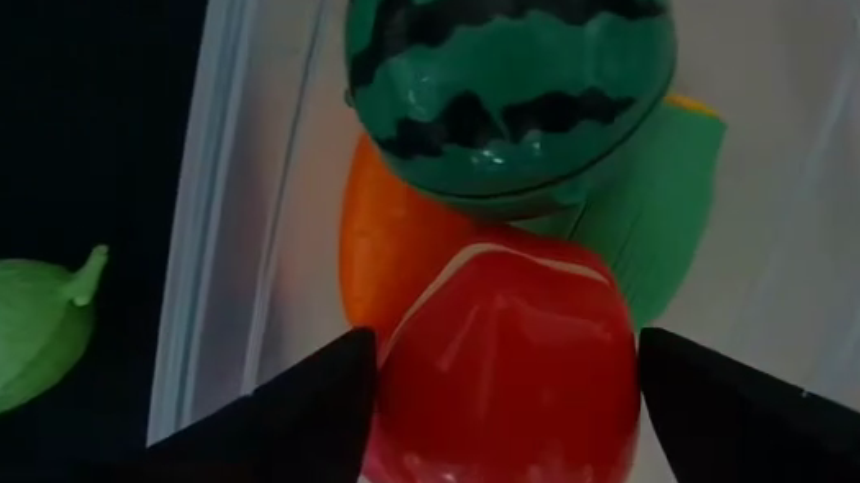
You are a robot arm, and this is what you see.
Suppose the robot wants the pale green bumpy fruit @ (10, 303) dead centre in its view. Should it rotate the camera left or right? -> left
Under the rule 'ignore the red fruit @ (510, 397) unless it is the farther of it and the pale green bumpy fruit @ (10, 303) from the lens', is the red fruit @ (510, 397) ignored? -> yes
Nudge the red fruit @ (510, 397) a little leftward in the picture: are the pale green bumpy fruit @ (10, 303) and the red fruit @ (510, 397) then closer together or further apart? -> closer together
